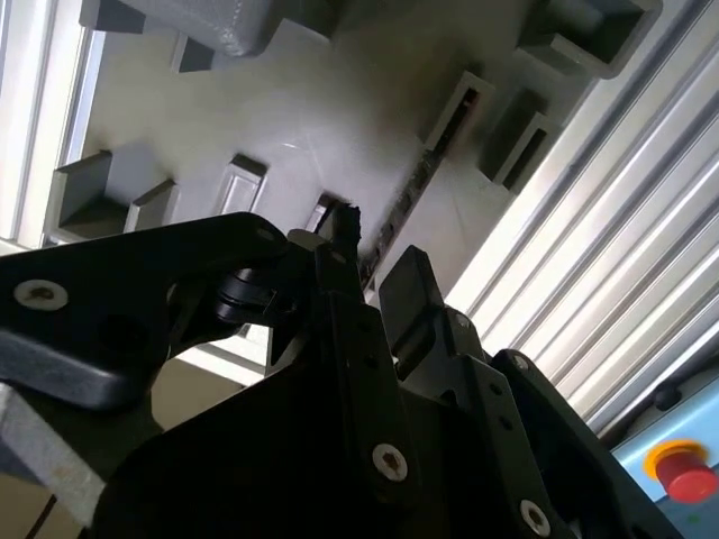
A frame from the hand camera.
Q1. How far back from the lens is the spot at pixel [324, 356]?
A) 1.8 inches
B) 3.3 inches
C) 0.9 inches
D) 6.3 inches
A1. B)

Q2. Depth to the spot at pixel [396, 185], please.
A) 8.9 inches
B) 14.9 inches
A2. A)

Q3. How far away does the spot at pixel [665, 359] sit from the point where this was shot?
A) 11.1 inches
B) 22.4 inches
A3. A)

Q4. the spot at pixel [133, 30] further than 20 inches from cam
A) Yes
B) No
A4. B)

